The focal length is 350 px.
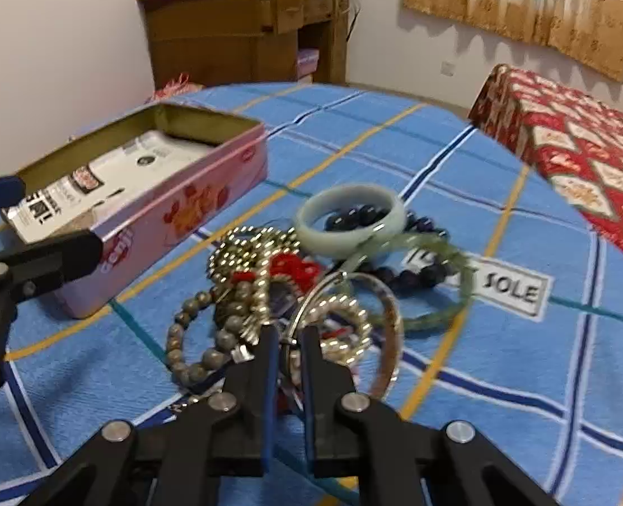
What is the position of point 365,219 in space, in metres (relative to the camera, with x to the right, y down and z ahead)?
(0.037, -0.023, 0.233)

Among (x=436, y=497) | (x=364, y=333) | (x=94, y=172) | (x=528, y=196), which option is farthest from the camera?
(x=94, y=172)

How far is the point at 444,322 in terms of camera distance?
0.172 metres

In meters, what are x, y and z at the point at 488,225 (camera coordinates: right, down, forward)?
(0.131, -0.019, 0.228)

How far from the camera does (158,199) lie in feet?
0.622

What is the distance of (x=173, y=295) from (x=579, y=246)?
0.270m

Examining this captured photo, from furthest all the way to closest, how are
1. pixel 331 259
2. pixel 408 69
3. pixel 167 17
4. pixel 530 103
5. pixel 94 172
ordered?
pixel 408 69 → pixel 167 17 → pixel 530 103 → pixel 94 172 → pixel 331 259

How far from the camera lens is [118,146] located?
29.3 cm

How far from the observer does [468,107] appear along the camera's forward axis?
1.944m

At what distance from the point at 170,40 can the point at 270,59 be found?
453mm

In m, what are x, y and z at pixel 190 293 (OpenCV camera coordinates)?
(-0.069, 0.023, 0.187)

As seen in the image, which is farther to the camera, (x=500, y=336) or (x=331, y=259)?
(x=331, y=259)

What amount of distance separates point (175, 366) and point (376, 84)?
7.699ft

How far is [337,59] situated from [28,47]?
168.4 centimetres

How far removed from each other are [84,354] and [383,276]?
6.72 inches

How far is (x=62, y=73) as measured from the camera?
2.864 feet

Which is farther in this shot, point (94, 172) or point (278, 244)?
point (94, 172)

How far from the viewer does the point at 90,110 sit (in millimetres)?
1063

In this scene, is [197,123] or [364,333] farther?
[197,123]

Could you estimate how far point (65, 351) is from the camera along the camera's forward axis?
0.475 feet

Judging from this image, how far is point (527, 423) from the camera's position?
0.380 ft

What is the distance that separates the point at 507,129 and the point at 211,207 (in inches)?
30.48

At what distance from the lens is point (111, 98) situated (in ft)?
3.729
